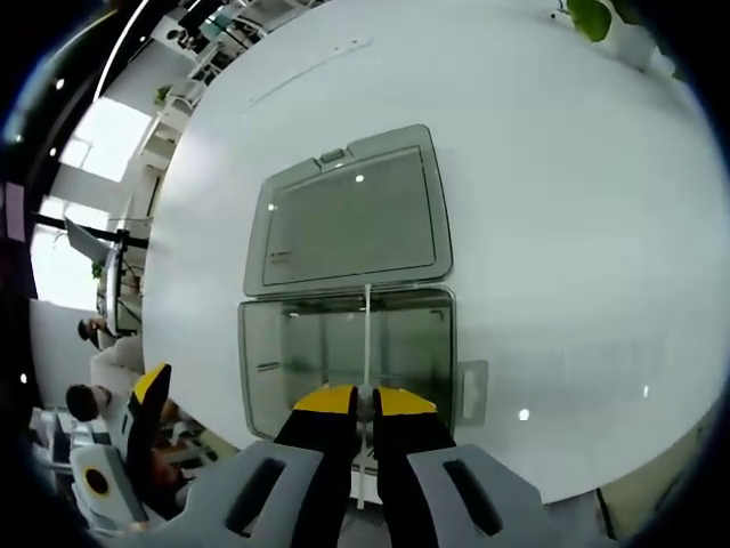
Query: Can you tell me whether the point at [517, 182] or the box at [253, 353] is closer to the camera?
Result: Between the point at [517, 182] and the box at [253, 353], the lens is nearest to the point at [517, 182].
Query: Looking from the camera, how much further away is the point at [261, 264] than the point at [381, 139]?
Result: Depth-wise, the point at [261, 264] exceeds the point at [381, 139] by 1.4 in.
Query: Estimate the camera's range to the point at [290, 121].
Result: In camera coordinates, the point at [290, 121] has a depth of 10.4 in.
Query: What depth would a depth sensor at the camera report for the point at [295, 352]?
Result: The point at [295, 352] has a depth from the camera of 8.0 in.
